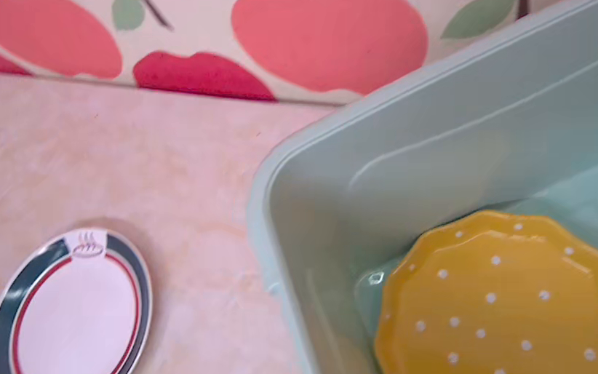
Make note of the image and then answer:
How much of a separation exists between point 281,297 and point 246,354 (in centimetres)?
21.1

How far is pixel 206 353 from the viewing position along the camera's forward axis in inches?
17.54

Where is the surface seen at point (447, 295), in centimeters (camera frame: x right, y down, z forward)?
(12.3, 8.5, 39.2)

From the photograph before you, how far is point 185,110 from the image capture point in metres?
0.57

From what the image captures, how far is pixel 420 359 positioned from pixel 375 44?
263 millimetres

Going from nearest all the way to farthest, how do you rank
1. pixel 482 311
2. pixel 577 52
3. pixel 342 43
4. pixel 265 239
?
1. pixel 265 239
2. pixel 577 52
3. pixel 482 311
4. pixel 342 43

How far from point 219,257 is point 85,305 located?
14.8cm

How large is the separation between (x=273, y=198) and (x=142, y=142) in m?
0.34

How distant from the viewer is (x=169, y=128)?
568mm

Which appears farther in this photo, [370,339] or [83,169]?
[83,169]

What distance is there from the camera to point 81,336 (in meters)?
0.49

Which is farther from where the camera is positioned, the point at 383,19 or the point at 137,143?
the point at 137,143

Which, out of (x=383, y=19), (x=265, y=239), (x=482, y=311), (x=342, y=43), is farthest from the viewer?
(x=342, y=43)

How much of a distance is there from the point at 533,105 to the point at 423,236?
132mm

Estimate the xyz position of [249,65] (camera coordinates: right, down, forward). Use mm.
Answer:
(-50, -118, 528)

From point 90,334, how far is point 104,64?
299mm

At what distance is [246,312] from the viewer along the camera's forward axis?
45.1 cm

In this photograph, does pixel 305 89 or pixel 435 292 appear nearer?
pixel 435 292

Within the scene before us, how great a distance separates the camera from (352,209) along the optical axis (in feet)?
1.12

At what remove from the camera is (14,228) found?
572mm

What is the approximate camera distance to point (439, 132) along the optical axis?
308mm

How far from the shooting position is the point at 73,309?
1.652 ft

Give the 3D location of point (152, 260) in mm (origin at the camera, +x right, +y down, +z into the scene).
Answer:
(-149, 72, 504)
